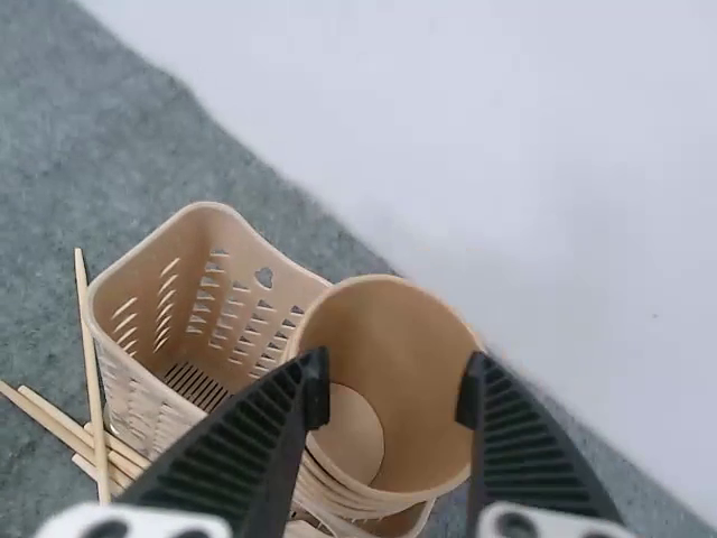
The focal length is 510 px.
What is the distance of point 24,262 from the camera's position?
1.117ft

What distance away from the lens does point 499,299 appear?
413 mm

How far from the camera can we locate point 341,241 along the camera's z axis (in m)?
0.45

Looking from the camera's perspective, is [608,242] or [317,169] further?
[317,169]

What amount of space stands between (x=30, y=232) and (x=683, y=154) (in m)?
0.41

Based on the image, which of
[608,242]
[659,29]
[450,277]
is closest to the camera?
[659,29]

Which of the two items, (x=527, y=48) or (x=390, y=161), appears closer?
(x=527, y=48)

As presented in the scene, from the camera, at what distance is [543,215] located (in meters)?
0.35

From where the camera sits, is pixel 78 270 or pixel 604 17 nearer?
pixel 604 17

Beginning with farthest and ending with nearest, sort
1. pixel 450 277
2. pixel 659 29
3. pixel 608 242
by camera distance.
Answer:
pixel 450 277, pixel 608 242, pixel 659 29

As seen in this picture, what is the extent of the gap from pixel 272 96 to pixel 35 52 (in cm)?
20.5

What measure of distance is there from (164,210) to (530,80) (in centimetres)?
27.8

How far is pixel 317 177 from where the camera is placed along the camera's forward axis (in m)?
0.43

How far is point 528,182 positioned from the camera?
337 mm

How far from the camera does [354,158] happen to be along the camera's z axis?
39.6 centimetres

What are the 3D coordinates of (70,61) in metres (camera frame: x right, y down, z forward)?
(-0.238, -0.171, 0.429)

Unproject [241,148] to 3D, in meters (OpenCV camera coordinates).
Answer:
(-0.100, -0.103, 0.453)

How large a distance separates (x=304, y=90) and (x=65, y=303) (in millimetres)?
222

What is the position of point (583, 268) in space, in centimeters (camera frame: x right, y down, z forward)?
(16.0, 0.3, 35.5)

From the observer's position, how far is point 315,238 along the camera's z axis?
1.436 ft

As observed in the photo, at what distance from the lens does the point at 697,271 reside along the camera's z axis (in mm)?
319

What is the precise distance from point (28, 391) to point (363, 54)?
29.4 cm

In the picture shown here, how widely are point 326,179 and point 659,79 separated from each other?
24.4 centimetres
